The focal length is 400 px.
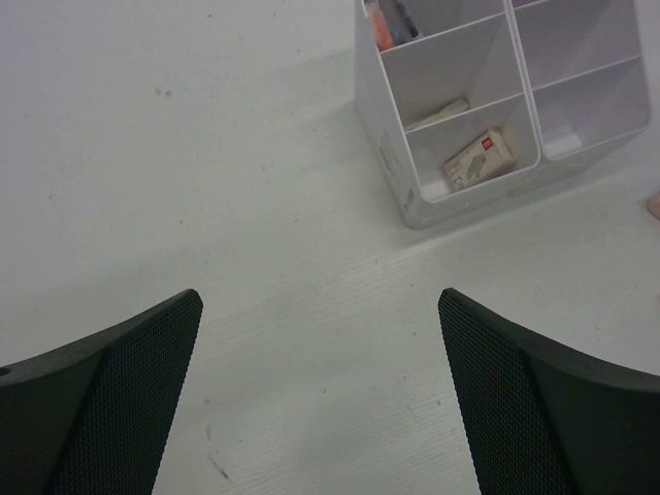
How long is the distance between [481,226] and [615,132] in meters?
0.130

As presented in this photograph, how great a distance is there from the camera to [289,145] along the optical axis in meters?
0.372

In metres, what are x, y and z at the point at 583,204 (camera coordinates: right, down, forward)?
(0.220, -0.041, 0.355)

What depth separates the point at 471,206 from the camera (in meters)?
0.333

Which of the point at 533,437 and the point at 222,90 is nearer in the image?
the point at 533,437

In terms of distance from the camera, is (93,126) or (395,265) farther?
(93,126)

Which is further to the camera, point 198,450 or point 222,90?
point 222,90

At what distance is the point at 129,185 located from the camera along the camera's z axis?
0.363 metres

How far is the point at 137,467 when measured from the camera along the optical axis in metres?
0.103

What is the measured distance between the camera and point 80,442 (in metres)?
0.081

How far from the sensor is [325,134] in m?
0.374

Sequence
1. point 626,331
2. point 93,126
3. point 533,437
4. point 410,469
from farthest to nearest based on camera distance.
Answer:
1. point 93,126
2. point 626,331
3. point 410,469
4. point 533,437

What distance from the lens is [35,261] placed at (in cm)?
34.6

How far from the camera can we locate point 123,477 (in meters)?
0.096

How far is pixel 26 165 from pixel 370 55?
0.330 meters

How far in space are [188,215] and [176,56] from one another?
0.557ft

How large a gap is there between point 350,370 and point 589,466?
26.5 centimetres

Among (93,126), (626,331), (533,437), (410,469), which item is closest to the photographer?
(533,437)

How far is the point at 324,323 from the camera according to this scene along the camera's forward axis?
13.05 inches

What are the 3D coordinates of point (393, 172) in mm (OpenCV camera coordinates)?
(47, -64, 332)

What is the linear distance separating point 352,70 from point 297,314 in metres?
0.240

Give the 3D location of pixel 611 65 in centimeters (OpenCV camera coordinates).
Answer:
(19.8, -13.4, 28.7)

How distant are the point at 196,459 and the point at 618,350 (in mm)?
347
